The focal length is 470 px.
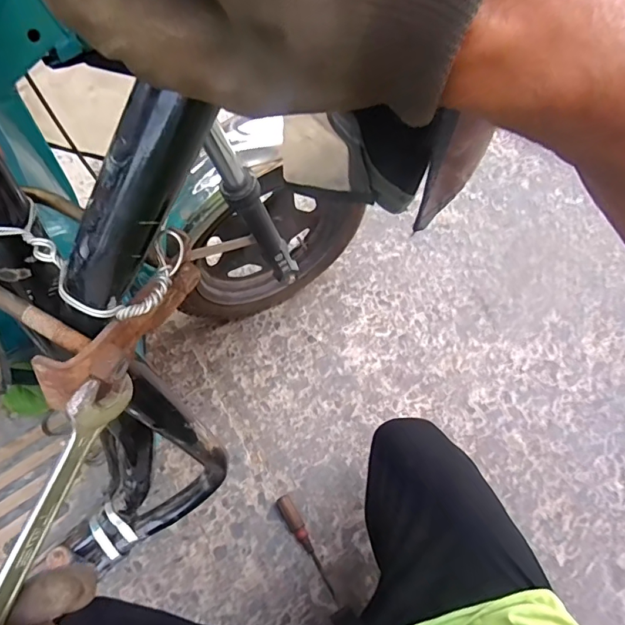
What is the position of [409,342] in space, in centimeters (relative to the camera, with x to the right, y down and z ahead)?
(21.3, 6.9, 103.9)

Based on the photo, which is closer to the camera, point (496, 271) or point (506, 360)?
point (506, 360)

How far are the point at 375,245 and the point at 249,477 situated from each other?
63.2cm

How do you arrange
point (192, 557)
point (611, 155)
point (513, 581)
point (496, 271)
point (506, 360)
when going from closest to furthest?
1. point (611, 155)
2. point (513, 581)
3. point (192, 557)
4. point (506, 360)
5. point (496, 271)

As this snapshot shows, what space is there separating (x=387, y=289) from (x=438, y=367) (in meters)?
0.219

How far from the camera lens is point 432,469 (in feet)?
2.101

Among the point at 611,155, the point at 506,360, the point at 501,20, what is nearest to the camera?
the point at 501,20

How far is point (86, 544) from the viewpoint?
0.541 metres

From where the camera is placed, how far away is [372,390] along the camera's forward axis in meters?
0.970

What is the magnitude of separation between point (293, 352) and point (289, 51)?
88.3 cm

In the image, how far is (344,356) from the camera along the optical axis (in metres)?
1.006

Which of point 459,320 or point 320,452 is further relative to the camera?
point 459,320

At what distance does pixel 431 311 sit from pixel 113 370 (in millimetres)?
955

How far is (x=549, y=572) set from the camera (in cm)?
82.9

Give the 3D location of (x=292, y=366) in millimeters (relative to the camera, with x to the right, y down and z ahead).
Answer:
(-42, 116, 983)

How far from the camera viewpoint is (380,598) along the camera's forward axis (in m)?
0.573

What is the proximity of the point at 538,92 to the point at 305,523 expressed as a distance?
2.639ft

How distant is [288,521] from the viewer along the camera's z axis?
0.812 meters

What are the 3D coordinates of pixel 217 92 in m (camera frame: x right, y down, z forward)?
(-0.030, -0.069, 0.149)

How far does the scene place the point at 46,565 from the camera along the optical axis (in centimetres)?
51.6

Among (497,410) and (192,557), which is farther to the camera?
(497,410)

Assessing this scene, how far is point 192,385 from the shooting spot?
94.5cm
